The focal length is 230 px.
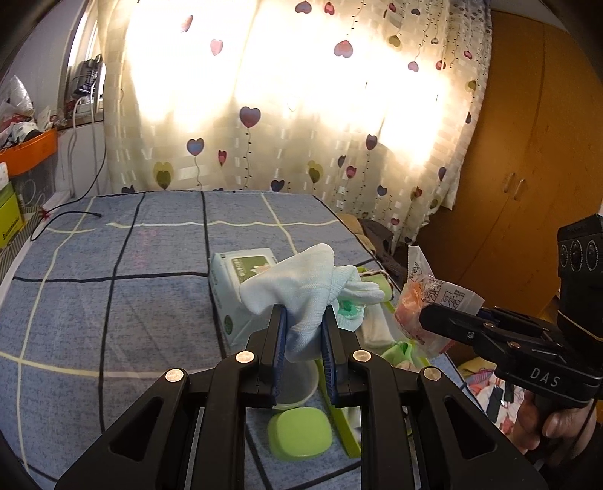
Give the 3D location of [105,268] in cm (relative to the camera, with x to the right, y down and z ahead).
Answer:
(-31.9, 2.6, 28.1)

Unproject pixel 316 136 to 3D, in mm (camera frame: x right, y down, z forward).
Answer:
(54, -370, 668)

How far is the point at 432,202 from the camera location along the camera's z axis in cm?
89.6

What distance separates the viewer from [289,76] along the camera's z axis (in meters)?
0.512

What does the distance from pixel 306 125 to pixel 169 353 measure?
2.209ft

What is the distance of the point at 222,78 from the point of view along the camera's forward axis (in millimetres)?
460

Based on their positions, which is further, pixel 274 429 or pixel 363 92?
pixel 363 92

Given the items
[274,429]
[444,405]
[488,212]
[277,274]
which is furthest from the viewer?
[488,212]

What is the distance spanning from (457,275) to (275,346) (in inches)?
42.41

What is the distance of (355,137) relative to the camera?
735 mm

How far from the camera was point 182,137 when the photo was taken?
0.475 m

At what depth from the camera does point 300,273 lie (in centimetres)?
11.9

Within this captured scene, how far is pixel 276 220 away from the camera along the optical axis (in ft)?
1.769

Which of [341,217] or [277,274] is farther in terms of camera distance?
[341,217]

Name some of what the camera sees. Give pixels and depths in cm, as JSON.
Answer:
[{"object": "pale blue-and-white bundled sock", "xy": [302, 287], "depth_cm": 11.2}, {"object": "green lidded container", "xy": [300, 434], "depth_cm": 15.1}, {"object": "packet", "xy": [430, 298], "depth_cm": 13.9}]

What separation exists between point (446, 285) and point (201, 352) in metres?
0.261

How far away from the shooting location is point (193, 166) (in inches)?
20.78

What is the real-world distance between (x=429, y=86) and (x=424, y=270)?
90.3cm
